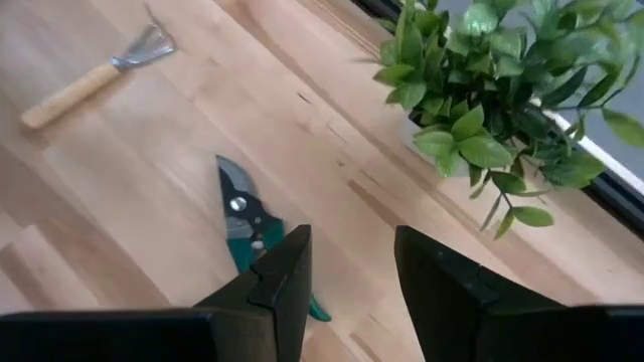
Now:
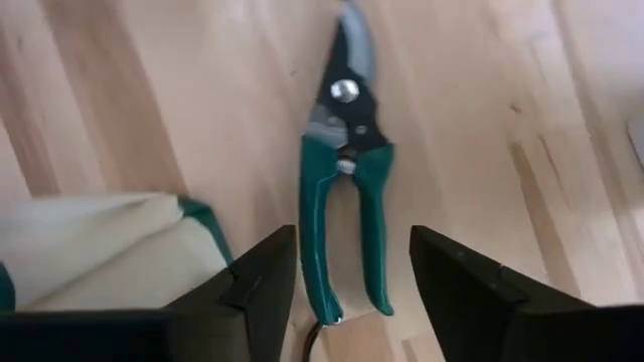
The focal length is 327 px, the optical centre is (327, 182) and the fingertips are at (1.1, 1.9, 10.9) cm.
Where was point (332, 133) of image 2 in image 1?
[242, 230]
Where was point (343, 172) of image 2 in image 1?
[257, 248]
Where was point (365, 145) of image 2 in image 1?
[265, 227]
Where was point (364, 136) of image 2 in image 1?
[261, 222]
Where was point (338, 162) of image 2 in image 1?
[252, 244]
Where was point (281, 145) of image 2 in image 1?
[217, 248]
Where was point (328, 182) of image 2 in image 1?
[250, 257]
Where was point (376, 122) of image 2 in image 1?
[265, 211]
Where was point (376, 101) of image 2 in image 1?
[259, 200]
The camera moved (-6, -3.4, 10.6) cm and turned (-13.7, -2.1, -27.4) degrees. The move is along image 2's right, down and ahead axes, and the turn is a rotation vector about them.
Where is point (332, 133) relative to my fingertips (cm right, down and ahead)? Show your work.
Same point in image 1: (242, 230)
Lens distortion: small
Corrected for the turn = (242, 230) rotated by (13.7, 2.1, 27.4) degrees = (260, 113)
Disparity in x = 260 − 332 = -72 px
Pixels from centre = 260 − 327 = -67 px
Depth = (focal length × move right − pixels from centre × move ahead) ÷ disparity = (327 × (-6) − (-67) × 10.6) ÷ (-72) = (-1962 − (-710.2)) ÷ (-72) = -1251.8 ÷ (-72) = 17.4 cm
Right of the camera = (x − centre x) × depth ÷ focal length = (332 − 327) × 17.4 ÷ 327 = 0.3 cm
Down from the camera = (y − centre y) × depth ÷ focal length = (133 − 182) × 17.4 ÷ 327 = -2.6 cm
From the fingertips = (right, down, depth) − fingertips = (0.3, -2.6, 17.4) − (1.1, 1.9, 10.9) = (-0.8, -4.5, 6.5) cm
Between the fingers? no
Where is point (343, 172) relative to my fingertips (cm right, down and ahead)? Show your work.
Same point in image 1: (257, 248)
Lens distortion: small
Corrected for the turn = (257, 248) rotated by (13.7, 2.1, 27.4) degrees = (266, 136)
Disparity in x = 266 − 343 = -77 px
Pixels from centre = 266 − 327 = -61 px
Depth = (focal length × move right − pixels from centre × move ahead) ÷ disparity = (327 × (-6) − (-61) × 10.6) ÷ (-77) = (-1962 − (-646.6)) ÷ (-77) = -1315.4 ÷ (-77) = 17.1 cm
Right of the camera = (x − centre x) × depth ÷ focal length = (343 − 327) × 17.1 ÷ 327 = 0.8 cm
Down from the camera = (y − centre y) × depth ÷ focal length = (172 − 182) × 17.1 ÷ 327 = -0.5 cm
From the fingertips = (right, down, depth) − fingertips = (0.8, -0.5, 17.1) − (1.1, 1.9, 10.9) = (-0.3, -2.4, 6.2) cm
Between the fingers? no
